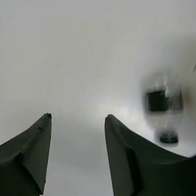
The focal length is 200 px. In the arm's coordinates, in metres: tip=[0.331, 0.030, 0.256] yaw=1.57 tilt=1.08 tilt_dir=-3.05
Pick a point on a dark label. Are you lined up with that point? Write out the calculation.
Dark label: pixel (162, 104)
Where the gripper would land if lowered straight down: (101, 127)
Offset right in the picture: about 0.112 m
Offset up in the picture: about 0.038 m
Picture right, in the arm's axes = (cos(yaw), sin(yaw)) = (cos(1.57), sin(1.57)) = (0.001, 1.000)
Picture up, in the arm's axes = (-sin(yaw), cos(yaw)) = (-1.000, 0.001)
Move = offset right * picture right + offset up * picture up = 0.112 * (0.001, 1.000) + 0.038 * (-1.000, 0.001) = (-0.038, 0.112) m
Target = tip + move = (0.331, 0.030) + (-0.038, 0.112) = (0.293, 0.142) m
Length of the move = sqrt((-0.038)^2 + 0.112^2) = 0.118 m
Lined up (within 0.02 m)? 0.118 >= 0.02, so no
